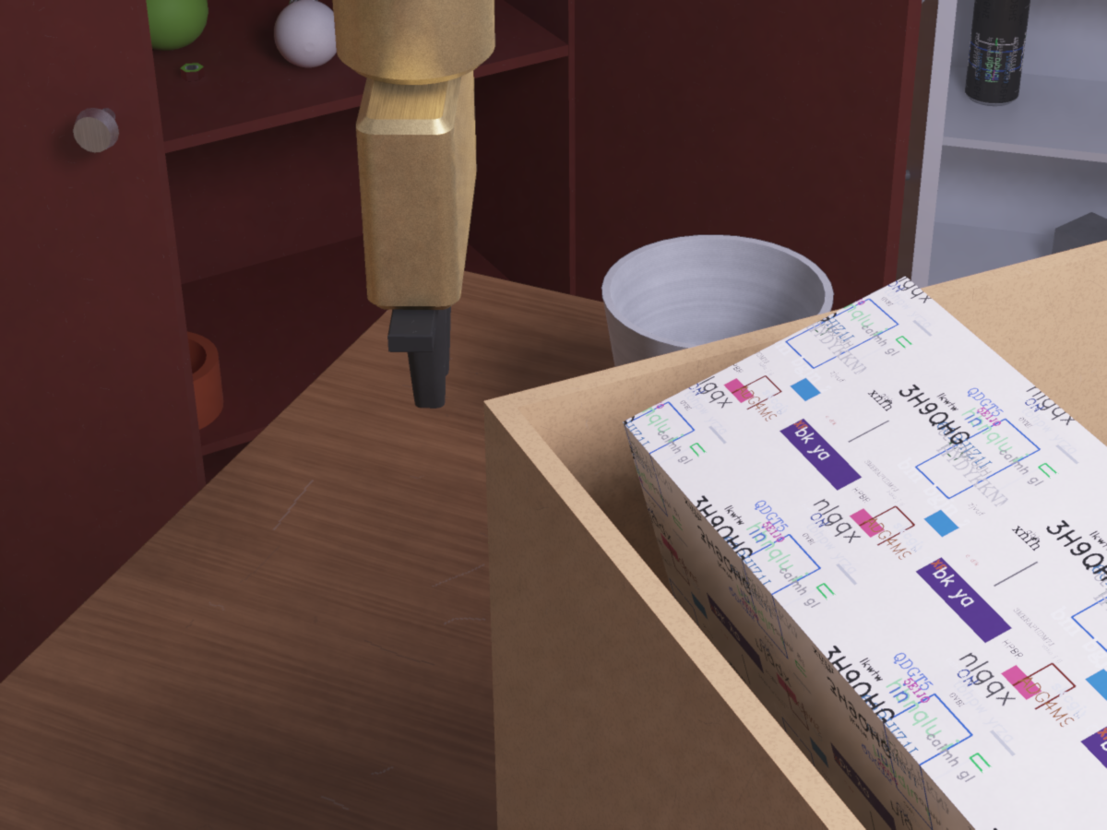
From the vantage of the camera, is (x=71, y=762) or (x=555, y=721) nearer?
(x=555, y=721)

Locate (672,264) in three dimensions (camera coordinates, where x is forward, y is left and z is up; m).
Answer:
(0.815, -0.047, 0.059)

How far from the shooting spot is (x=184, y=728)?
704mm

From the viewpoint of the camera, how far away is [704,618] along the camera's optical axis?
0.456 m

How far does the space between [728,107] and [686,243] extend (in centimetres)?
81.5

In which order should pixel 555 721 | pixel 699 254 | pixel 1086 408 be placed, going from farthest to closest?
pixel 699 254 > pixel 1086 408 > pixel 555 721

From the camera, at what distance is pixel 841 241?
1564 millimetres

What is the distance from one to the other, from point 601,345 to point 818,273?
0.472ft

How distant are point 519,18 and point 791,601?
1.430 metres

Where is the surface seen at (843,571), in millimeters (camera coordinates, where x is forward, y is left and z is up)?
(394, -55, -29)

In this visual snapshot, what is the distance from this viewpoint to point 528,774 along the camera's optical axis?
19.89 inches

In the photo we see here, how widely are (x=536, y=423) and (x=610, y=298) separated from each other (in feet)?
1.016

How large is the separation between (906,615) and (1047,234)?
191.6cm

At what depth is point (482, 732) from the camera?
701 millimetres

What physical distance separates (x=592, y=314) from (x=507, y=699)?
17.34 inches

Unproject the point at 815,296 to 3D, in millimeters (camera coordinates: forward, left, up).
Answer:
(790, -99, 45)

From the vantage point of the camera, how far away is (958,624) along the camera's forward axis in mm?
377

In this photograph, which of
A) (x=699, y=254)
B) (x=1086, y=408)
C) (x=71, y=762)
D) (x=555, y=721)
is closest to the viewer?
(x=555, y=721)

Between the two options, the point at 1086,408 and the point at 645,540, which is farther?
the point at 1086,408

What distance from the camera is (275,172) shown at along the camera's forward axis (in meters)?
1.951

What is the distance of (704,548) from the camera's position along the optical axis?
426mm

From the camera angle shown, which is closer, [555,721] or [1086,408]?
[555,721]

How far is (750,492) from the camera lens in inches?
16.35
